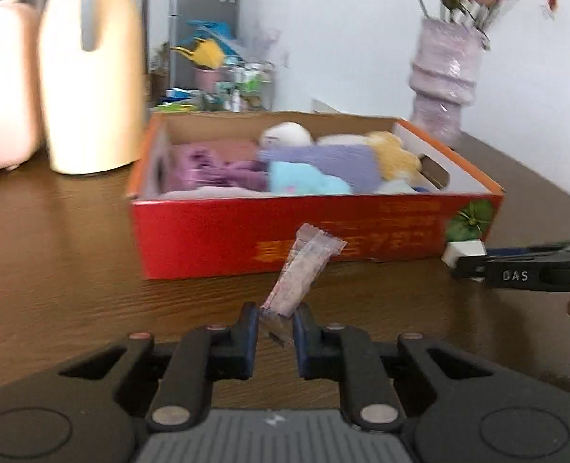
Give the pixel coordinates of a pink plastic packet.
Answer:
(303, 272)

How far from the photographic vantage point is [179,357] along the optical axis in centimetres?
8.0

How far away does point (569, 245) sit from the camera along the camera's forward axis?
21.8 cm

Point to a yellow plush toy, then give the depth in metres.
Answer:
[396, 158], 0.386 metres

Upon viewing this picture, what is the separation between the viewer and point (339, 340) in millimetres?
98

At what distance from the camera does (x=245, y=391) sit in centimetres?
18.8

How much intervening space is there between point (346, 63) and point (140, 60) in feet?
3.51

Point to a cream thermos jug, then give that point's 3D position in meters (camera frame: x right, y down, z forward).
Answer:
(91, 58), at (-0.214, -0.192, 0.320)

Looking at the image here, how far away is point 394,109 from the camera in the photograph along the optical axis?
105.9 centimetres

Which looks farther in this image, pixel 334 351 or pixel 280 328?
pixel 280 328

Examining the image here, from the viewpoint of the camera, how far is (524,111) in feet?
1.99

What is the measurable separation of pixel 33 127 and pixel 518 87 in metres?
0.89

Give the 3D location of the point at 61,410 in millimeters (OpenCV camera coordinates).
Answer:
(-44, 35, 53)

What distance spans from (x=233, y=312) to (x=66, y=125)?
312 millimetres

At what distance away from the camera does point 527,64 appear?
0.56m

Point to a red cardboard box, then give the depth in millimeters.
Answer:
(279,234), 255 millimeters

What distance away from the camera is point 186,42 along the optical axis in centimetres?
248.1

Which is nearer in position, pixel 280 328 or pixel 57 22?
pixel 280 328

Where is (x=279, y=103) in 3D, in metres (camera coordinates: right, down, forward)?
(-0.031, -0.730, 1.940)

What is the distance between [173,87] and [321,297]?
2988 mm

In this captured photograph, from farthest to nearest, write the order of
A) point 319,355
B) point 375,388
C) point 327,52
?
point 327,52 → point 319,355 → point 375,388
